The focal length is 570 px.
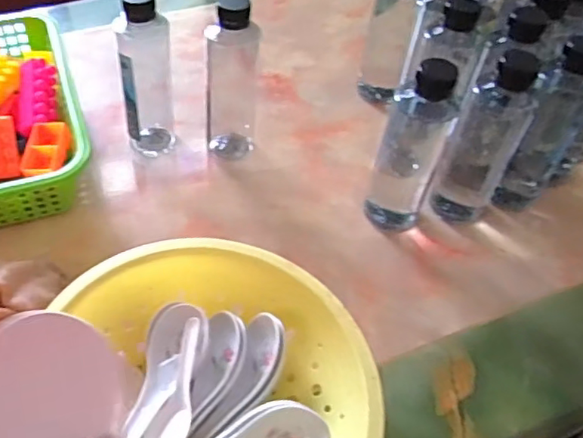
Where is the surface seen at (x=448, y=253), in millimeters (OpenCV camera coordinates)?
(147, 33, 573)

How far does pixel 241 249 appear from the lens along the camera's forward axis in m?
0.476

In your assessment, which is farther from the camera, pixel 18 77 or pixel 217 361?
pixel 18 77

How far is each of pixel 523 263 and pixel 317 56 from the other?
0.377m

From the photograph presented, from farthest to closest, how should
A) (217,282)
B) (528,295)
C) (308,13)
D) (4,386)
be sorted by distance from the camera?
(308,13) → (528,295) → (217,282) → (4,386)

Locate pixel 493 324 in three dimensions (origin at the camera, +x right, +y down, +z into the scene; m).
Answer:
(0.173, 0.092, 0.530)

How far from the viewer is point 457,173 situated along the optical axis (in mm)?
581

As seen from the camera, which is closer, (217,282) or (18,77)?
(217,282)

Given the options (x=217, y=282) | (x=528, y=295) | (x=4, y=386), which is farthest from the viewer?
(x=528, y=295)

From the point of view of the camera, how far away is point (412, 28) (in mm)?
640

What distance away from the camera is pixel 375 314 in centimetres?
52.8

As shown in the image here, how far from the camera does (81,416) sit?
0.263 metres

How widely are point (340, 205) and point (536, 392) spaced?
240mm

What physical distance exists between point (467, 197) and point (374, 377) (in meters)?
0.252

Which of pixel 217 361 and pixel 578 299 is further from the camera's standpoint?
pixel 578 299

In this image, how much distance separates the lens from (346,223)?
589mm

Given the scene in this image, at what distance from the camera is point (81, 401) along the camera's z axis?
0.866 feet

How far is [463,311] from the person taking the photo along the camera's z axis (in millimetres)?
536

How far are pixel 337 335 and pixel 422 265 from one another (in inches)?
6.00

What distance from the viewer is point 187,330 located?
45.0cm

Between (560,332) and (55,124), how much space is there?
49.8 cm

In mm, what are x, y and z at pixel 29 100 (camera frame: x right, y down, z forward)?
(-265, -120, 551)

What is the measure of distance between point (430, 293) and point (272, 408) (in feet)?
0.670
